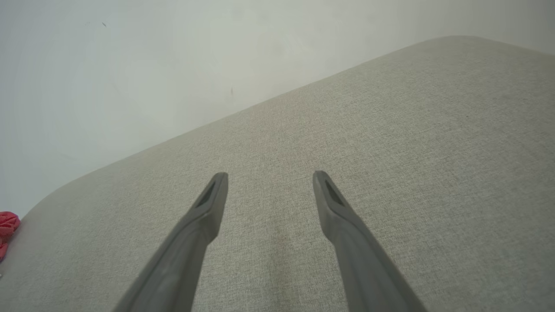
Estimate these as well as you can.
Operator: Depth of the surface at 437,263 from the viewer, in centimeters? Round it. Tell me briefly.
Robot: Along the camera's viewing axis, the surface at 437,263 is 13 cm out.
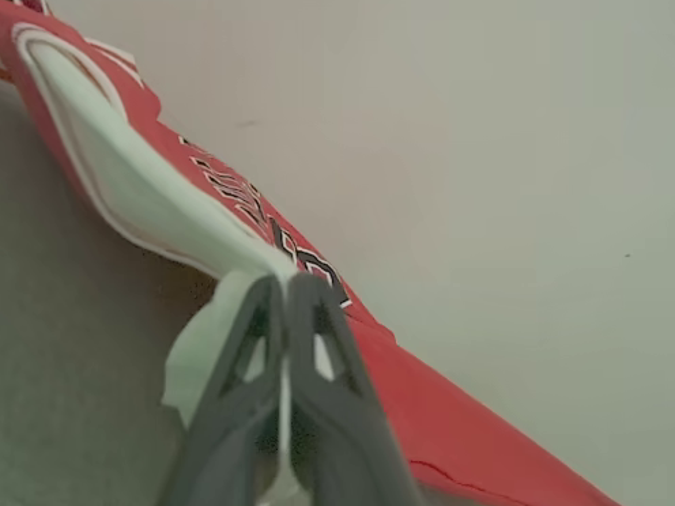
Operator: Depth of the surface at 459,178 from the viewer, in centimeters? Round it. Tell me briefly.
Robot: Along the camera's viewing axis, the surface at 459,178 is 58 cm out.
